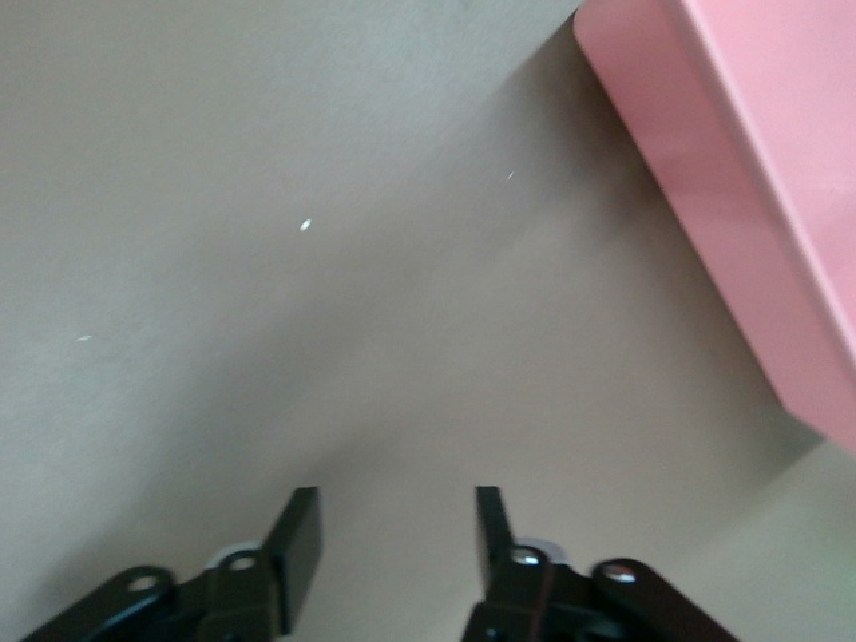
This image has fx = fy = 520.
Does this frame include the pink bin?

yes

